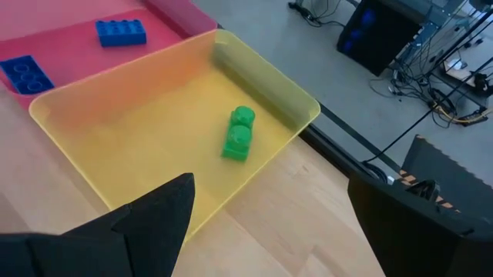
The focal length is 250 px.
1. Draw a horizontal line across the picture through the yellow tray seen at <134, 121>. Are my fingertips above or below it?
The fingertips appear below the yellow tray seen at <134, 121> in the picture.
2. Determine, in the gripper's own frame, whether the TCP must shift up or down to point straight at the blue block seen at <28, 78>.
In the tool frame, the vertical direction toward the blue block seen at <28, 78> is up.
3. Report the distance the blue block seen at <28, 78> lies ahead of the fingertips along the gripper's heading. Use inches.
7.2 in ahead.
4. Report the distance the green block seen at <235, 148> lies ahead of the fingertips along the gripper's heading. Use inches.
7.0 in ahead.
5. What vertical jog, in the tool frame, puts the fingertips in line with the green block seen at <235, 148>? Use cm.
For the arm to point straight at the green block seen at <235, 148>, its up/down shift in the gripper's frame is 5.8 cm down.
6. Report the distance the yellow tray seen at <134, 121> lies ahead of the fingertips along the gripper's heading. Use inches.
7.7 in ahead.
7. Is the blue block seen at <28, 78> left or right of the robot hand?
Looks like left.
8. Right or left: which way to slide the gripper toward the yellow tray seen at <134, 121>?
Looks like left.
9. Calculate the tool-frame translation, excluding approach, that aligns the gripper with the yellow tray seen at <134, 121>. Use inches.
You'd move 5.9 in to the left and 1.2 in down.
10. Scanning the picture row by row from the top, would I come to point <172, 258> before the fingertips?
No.
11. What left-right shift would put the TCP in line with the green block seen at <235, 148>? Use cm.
From here, 2.5 cm to the left.
